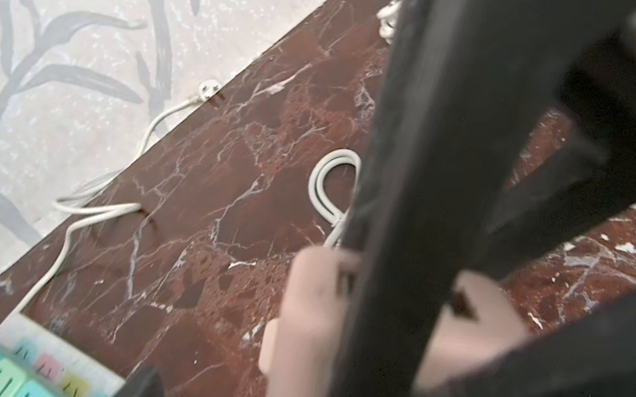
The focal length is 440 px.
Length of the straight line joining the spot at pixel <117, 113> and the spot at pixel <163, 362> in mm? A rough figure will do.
Straight line: 356 millimetres.
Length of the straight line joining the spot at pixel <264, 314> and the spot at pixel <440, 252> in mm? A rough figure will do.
Straight line: 300 millimetres.
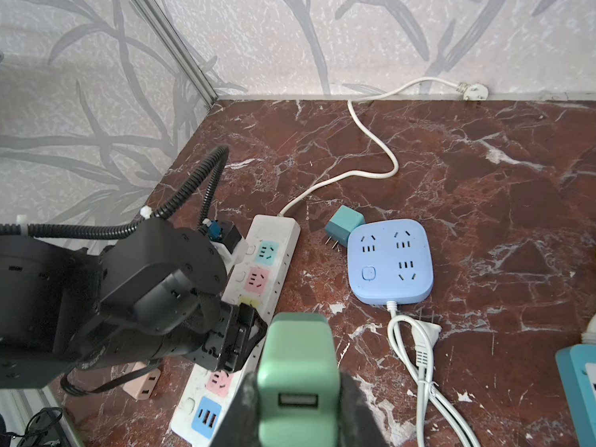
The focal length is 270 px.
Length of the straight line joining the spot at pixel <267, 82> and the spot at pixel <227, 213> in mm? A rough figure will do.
Straight line: 351 millimetres.
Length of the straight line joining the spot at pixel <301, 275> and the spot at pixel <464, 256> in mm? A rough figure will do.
Straight line: 214 millimetres.
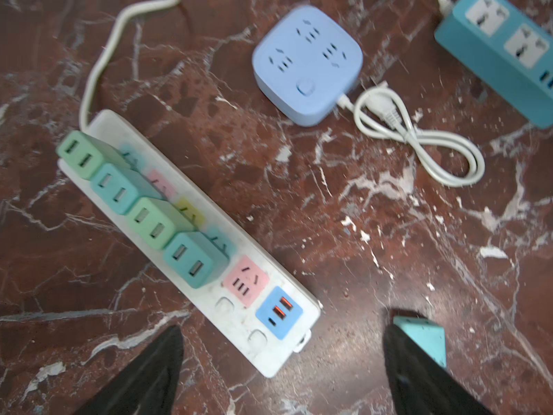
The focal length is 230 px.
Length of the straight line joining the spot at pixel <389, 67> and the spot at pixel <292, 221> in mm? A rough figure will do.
Straight line: 204 millimetres.
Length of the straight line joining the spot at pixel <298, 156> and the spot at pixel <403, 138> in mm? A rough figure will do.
Straight line: 115 millimetres.
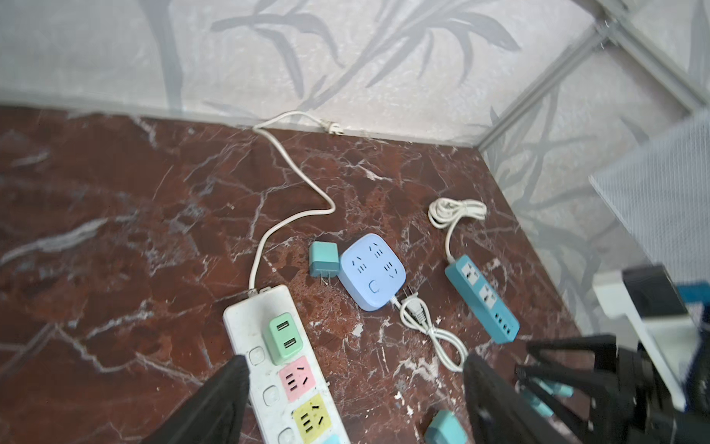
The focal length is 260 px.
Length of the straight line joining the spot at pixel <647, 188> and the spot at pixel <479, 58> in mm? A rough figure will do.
Straight line: 408 millimetres.
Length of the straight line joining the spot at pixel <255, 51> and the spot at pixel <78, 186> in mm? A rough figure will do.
Straight line: 296 millimetres.
